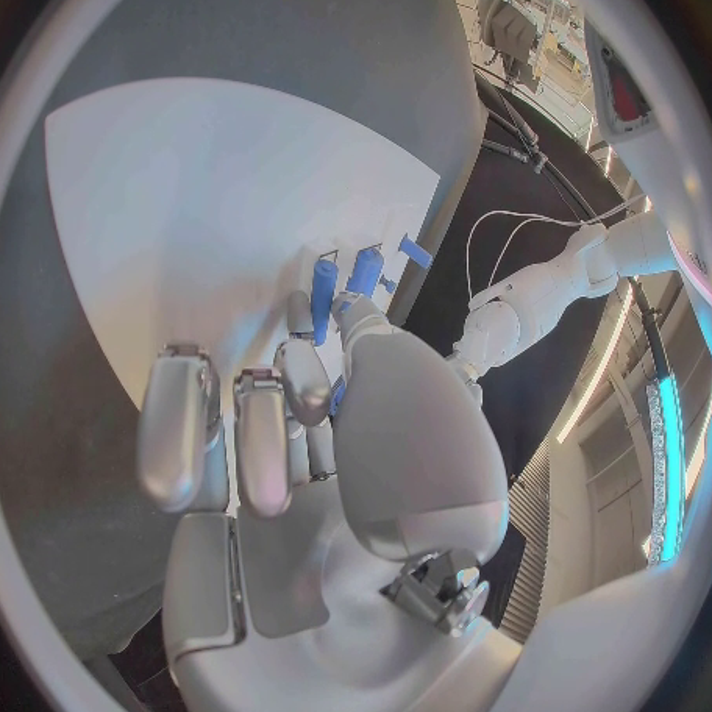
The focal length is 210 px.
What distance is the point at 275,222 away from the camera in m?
0.094

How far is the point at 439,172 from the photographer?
26.8 centimetres

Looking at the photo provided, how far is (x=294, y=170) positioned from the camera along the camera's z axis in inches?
3.39

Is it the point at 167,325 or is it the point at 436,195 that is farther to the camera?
the point at 436,195

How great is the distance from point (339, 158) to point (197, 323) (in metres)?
0.108

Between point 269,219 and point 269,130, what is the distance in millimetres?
34

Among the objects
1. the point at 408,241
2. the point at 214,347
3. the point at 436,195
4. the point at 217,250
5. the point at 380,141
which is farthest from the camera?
the point at 436,195

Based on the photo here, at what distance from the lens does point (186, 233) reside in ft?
0.192

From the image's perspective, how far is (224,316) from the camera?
0.311 ft

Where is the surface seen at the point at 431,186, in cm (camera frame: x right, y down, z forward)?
(11.4, -19.9, 26.3)

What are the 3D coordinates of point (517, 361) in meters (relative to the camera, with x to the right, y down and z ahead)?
(0.771, 0.022, 0.845)

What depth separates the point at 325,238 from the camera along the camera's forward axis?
134 millimetres

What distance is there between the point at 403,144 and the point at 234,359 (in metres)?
0.197

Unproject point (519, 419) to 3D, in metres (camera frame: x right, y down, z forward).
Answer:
(0.839, 0.258, 0.888)

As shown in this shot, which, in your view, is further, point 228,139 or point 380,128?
point 380,128

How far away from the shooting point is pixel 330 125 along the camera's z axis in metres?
0.087

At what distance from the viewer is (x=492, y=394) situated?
3.111 ft

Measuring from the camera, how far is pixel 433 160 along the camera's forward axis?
0.222 m

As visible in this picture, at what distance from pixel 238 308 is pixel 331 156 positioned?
0.086 m

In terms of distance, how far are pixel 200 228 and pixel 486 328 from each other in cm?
37.9

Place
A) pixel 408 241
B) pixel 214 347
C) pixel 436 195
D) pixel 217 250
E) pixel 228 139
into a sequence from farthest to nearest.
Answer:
pixel 436 195 → pixel 408 241 → pixel 214 347 → pixel 217 250 → pixel 228 139

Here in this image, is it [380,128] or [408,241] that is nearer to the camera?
[380,128]

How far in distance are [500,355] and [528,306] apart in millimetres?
85
